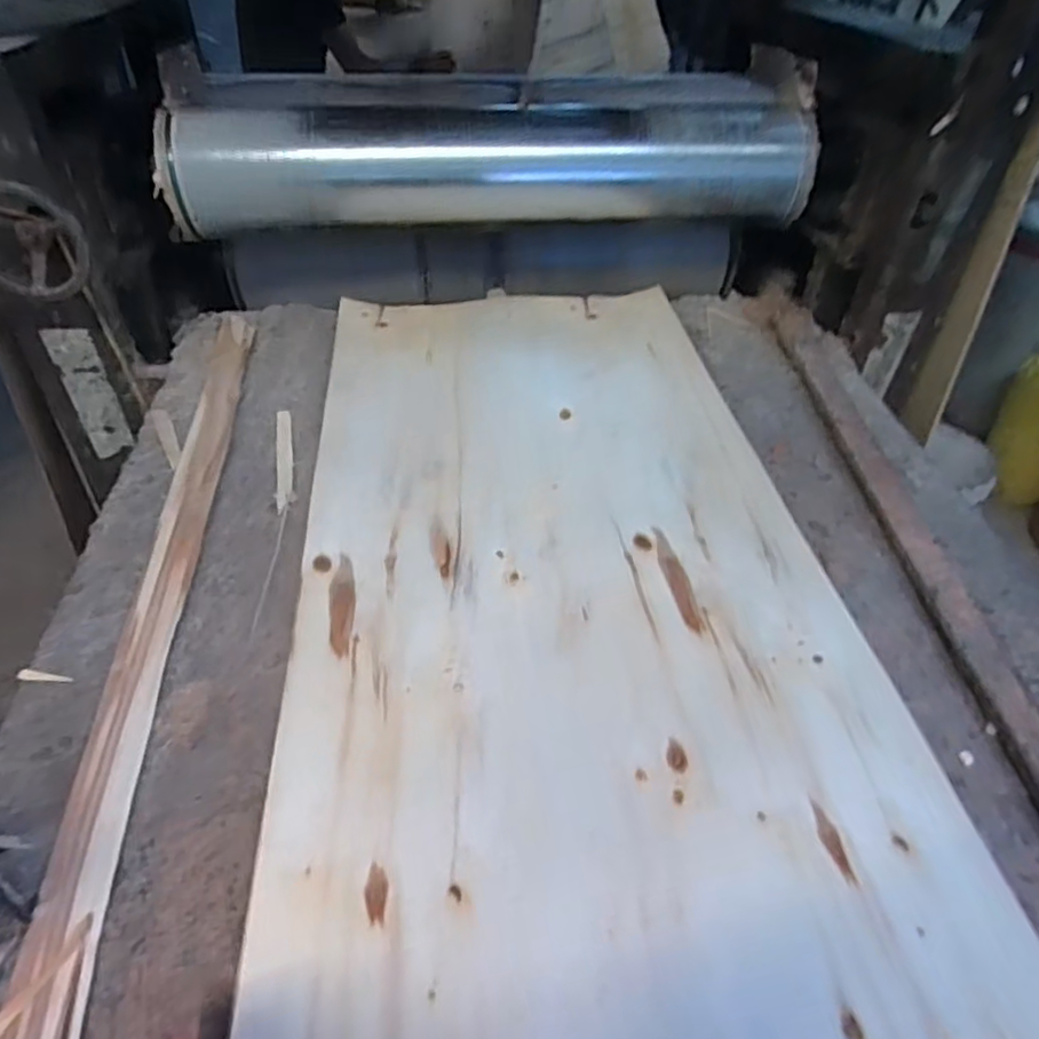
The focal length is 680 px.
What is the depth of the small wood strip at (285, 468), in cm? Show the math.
Edges: (284, 410), (283, 513)
True size ≈ 14.8 cm
Size in pixels = sqrt((284 - 283)^2 + (513 - 410)^2) = 103 px
Distance from the camera = focal length * true size / size in pixels = 680 * 14.8 / 103 = 97.7 cm
